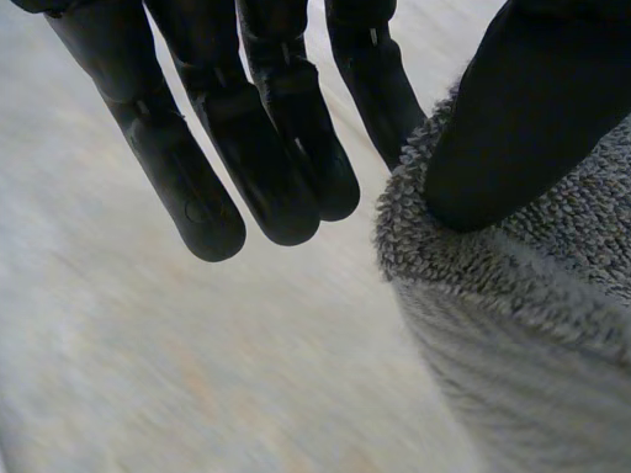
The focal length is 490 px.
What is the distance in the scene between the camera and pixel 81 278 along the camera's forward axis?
0.610 metres

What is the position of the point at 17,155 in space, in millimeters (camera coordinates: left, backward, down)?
(423, -710, -115)

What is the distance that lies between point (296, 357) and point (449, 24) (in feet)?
1.636

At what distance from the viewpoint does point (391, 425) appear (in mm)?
478

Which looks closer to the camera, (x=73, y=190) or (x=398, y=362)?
(x=398, y=362)

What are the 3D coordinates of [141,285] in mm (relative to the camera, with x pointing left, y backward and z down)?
(210, -592, 59)

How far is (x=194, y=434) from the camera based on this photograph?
50.9 centimetres

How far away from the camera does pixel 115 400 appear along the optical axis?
539 mm

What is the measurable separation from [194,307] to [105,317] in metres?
0.109

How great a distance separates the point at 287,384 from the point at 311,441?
0.206 feet

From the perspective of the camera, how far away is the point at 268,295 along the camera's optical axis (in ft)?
1.844

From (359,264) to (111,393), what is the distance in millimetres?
313

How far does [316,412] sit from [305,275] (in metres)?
0.153

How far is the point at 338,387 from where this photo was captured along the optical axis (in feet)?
1.654

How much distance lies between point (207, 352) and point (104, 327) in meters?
0.135

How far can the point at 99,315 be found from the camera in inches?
23.02

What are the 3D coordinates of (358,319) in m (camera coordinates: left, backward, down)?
(-0.047, -0.531, 0.092)

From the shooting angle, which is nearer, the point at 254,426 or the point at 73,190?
the point at 254,426

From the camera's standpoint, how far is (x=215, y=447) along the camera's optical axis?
0.500m

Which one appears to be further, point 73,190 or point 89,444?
point 73,190

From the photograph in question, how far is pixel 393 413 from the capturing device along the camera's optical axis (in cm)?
48.3
